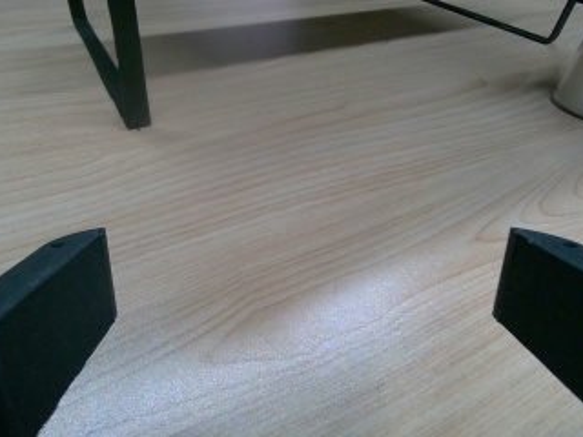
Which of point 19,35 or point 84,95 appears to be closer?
point 84,95

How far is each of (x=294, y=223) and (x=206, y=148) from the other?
0.297 ft

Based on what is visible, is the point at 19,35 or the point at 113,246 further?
the point at 19,35

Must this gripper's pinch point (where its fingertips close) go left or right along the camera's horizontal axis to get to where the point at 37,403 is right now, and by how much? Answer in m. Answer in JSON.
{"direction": "left", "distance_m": 0.043}

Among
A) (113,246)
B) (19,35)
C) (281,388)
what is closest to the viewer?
(281,388)

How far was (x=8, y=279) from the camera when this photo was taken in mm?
64

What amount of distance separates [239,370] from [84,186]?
0.147 meters

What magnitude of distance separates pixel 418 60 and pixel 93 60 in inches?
12.89

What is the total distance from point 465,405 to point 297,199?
133mm

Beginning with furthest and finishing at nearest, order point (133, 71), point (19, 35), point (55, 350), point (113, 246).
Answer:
point (19, 35) > point (133, 71) > point (113, 246) > point (55, 350)

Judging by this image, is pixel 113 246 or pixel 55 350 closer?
pixel 55 350

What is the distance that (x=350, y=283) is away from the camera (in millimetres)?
196

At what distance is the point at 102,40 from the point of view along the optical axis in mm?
392

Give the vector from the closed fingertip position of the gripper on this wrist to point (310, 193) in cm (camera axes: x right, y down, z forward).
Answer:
(0.9, -2.2, 13.1)

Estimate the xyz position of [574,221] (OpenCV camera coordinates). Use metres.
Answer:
(0.171, 0.002, 0.250)

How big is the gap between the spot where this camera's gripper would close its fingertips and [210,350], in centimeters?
7.7

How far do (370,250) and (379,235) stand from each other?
1.4 centimetres

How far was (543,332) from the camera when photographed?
87 millimetres

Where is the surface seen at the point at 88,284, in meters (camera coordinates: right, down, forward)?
(-0.042, 0.014, 0.078)

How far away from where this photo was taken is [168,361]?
155mm

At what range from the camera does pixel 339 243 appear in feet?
0.704

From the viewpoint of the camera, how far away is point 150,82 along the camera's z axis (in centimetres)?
33.5

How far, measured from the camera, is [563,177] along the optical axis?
28.6 cm

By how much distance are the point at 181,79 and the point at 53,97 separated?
0.106 metres

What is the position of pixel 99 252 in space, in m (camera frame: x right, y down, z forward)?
(-0.042, 0.007, 0.083)

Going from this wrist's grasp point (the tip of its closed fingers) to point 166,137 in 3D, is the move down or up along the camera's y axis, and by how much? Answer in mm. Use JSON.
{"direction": "up", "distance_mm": 64}

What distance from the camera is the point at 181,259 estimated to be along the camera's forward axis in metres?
0.194
